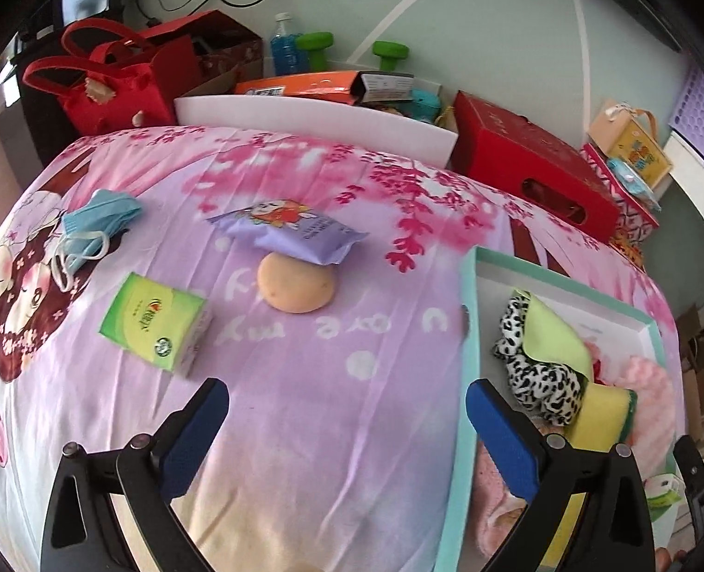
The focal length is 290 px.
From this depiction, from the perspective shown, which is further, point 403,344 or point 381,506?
point 403,344

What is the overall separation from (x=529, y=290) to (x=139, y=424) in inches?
12.07

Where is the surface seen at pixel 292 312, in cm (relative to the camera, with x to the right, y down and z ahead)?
(-3.8, 1.7, 17.7)

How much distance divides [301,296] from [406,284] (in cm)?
7.7

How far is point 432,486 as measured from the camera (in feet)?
0.415

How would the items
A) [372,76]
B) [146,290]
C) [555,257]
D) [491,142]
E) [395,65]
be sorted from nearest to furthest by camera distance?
[146,290]
[555,257]
[372,76]
[491,142]
[395,65]

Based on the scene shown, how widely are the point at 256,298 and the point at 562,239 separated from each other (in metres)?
0.342

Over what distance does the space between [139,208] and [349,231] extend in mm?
187

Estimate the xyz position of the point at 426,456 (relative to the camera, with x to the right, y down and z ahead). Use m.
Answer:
(0.043, 0.096, 0.137)

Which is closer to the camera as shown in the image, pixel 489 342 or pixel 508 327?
pixel 508 327

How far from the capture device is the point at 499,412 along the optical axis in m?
0.079

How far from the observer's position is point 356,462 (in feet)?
0.429

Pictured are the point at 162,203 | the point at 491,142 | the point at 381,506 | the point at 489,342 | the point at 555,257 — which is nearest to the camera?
the point at 381,506

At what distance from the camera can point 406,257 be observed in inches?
8.60

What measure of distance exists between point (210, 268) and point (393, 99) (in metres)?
0.362

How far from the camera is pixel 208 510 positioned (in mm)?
100

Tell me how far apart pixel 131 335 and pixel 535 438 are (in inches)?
7.59

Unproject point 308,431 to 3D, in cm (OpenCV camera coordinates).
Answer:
(-2.3, 7.8, 13.7)

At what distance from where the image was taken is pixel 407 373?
0.165m

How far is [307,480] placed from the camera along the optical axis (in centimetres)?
12.1

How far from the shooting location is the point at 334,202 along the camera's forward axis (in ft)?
0.794

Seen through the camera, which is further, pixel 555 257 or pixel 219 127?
pixel 219 127

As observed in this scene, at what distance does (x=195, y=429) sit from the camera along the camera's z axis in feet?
0.237
